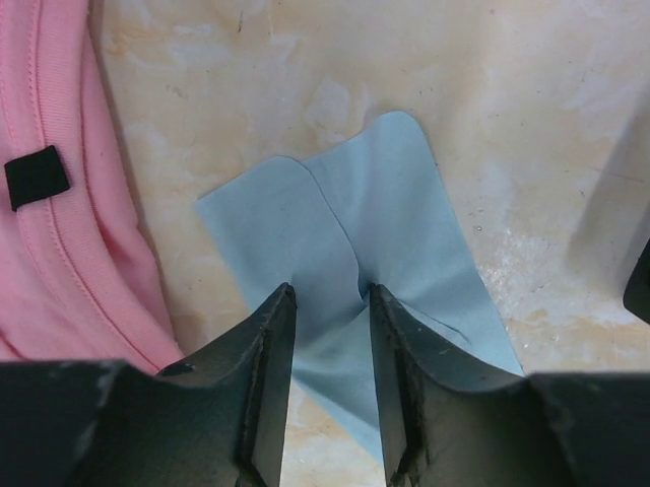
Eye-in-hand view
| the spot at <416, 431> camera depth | 66 millimetres |
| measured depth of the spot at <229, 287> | 155 millimetres |
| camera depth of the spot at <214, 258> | 152 millimetres |
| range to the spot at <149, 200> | 149 millimetres |
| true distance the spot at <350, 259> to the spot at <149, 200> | 79 millimetres |
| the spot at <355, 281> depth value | 148 millimetres |
